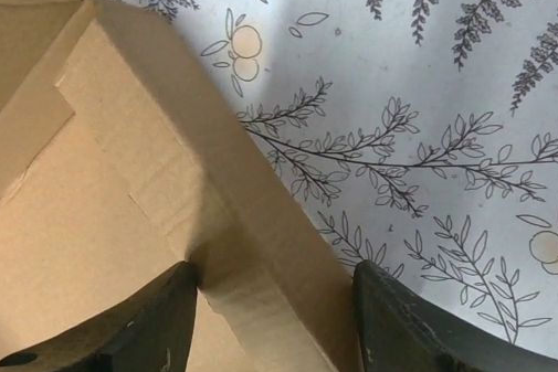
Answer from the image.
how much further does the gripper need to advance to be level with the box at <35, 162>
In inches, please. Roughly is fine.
Roughly 2 inches.
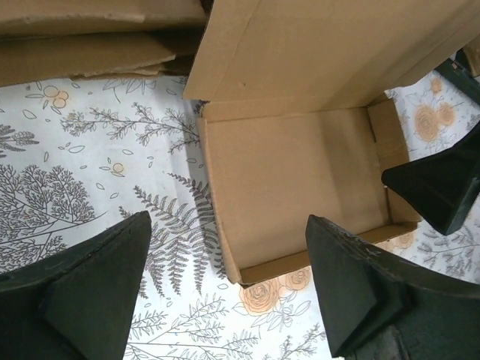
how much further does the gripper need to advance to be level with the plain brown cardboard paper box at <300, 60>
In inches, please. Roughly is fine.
Roughly 5 inches.
